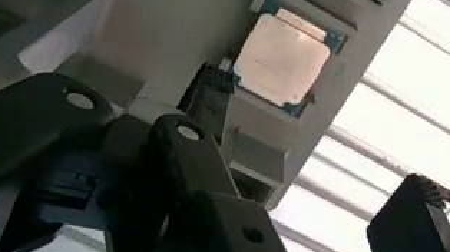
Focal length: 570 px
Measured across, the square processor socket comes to 4.3 cm.
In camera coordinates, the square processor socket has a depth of 30.4 cm.
